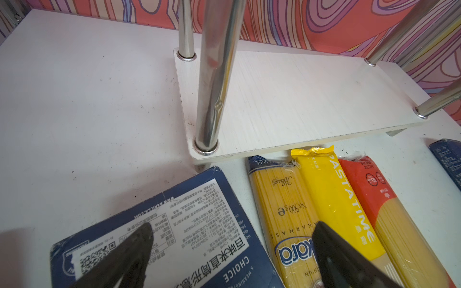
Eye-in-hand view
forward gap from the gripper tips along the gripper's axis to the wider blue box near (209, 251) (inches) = 0.7
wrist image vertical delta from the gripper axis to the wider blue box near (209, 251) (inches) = down: 1.9
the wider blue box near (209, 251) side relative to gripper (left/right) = left
